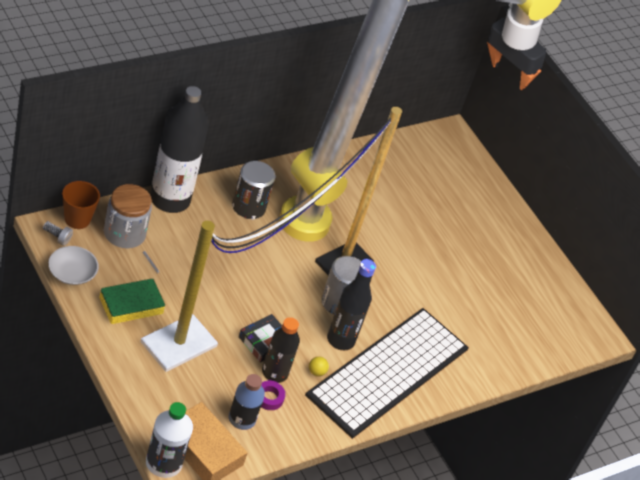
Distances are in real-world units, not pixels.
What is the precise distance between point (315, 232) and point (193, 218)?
10.16 inches

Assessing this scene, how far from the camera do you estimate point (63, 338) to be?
371.5cm

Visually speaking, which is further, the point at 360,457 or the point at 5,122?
the point at 5,122

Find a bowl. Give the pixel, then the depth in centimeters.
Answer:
(73, 265), 324.8 centimeters

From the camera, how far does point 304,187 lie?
10.970 feet

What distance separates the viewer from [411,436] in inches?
168.22

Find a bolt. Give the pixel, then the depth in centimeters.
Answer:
(59, 232), 326.7 centimeters

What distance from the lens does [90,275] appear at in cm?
323.2

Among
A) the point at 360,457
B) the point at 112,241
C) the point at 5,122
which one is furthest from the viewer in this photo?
the point at 5,122

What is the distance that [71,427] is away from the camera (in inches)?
158.39

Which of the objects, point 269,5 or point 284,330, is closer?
point 284,330

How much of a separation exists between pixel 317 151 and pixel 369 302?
34.1cm

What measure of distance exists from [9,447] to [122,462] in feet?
0.918

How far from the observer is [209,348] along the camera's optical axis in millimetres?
3178

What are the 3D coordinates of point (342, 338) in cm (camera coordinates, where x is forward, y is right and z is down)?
(323.0, 4.5, 19.6)

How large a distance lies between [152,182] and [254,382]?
23.47 inches

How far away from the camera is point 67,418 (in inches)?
156.79

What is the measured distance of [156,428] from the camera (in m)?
2.890

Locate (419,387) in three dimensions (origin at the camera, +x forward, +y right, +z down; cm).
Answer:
(323.5, 19.8, 29.4)
